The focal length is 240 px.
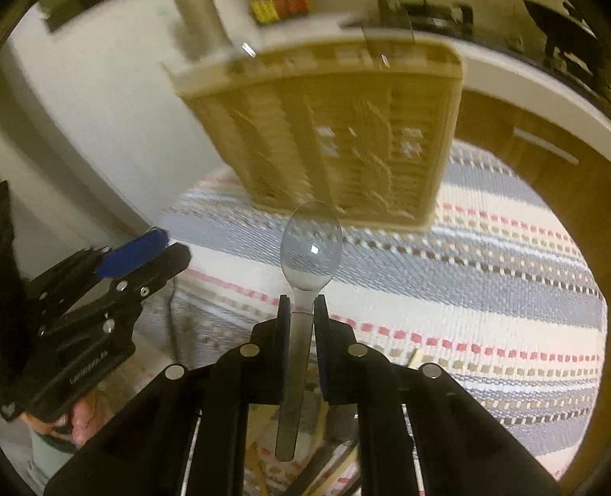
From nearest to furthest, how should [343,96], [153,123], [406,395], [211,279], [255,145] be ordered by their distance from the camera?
[406,395] → [343,96] → [255,145] → [211,279] → [153,123]

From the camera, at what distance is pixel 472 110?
235mm

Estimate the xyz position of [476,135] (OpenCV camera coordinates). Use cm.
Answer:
(25.9, -16.9, 26.7)

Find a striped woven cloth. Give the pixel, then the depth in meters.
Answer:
(479, 265), 0.170 meters

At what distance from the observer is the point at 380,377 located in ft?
0.207

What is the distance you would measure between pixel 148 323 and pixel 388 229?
0.907ft

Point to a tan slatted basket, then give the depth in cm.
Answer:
(342,140), 13.7 cm

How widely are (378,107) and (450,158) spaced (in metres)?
0.178

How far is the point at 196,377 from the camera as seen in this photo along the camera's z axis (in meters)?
0.066

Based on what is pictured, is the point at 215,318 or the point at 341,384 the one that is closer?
the point at 341,384

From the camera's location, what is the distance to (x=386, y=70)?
3.38 inches

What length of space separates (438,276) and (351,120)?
13.9 cm

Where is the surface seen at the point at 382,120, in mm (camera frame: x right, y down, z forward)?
(42, -70, 115)

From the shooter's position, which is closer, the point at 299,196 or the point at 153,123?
the point at 299,196

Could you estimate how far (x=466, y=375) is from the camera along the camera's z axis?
0.135 meters

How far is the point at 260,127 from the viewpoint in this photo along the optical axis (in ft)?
0.480

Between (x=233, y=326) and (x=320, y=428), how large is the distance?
4.56 inches

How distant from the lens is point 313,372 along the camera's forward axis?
16.5 cm

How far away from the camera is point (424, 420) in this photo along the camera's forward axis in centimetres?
5.1
